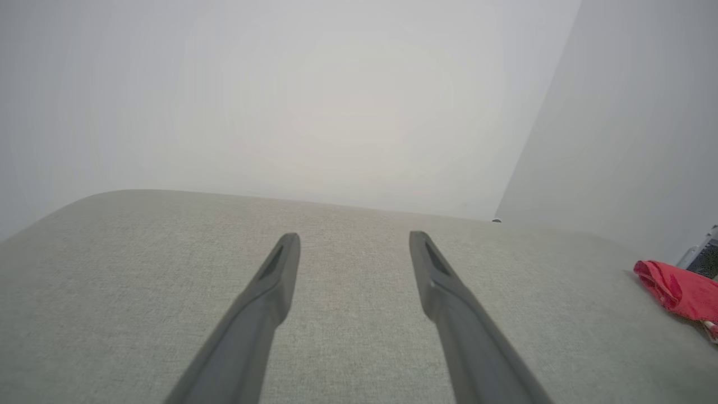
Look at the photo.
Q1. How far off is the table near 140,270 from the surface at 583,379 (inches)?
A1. 17.5 in.

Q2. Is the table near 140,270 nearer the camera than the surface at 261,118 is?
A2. Yes.

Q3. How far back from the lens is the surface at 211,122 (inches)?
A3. 23.7 in.

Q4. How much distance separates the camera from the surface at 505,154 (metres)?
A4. 0.730 m.

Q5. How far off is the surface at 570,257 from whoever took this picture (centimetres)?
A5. 42.4 cm.

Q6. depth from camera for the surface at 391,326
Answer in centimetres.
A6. 26.0 cm.

